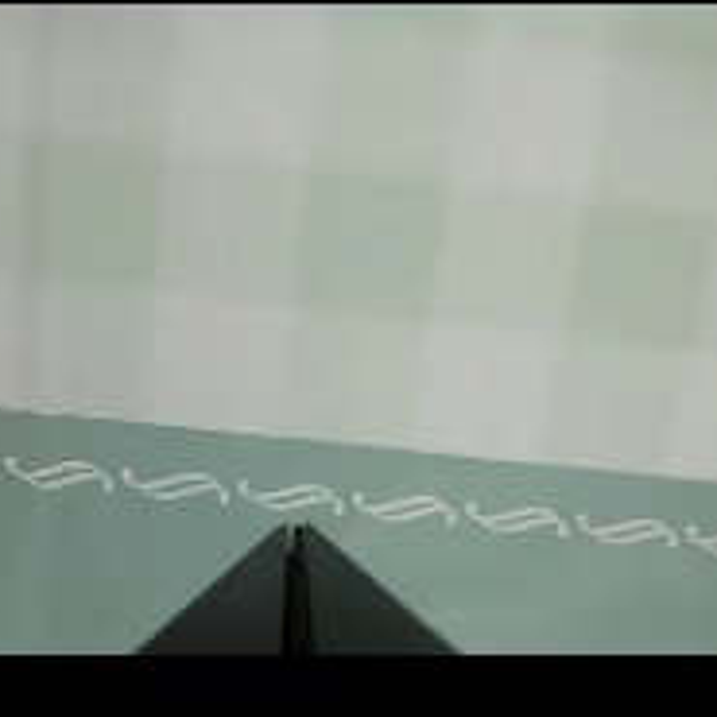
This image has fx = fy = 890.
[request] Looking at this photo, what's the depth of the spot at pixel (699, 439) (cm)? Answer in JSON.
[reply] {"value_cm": 29.7}
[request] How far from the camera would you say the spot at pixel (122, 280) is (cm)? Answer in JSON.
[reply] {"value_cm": 26.7}
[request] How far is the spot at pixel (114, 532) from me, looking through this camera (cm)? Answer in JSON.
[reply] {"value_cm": 28.4}
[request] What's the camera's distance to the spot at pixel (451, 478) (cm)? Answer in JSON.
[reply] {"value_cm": 29.3}
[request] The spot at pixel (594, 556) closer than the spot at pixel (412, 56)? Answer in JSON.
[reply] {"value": false}
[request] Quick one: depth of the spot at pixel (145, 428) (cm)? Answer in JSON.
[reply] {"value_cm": 27.8}
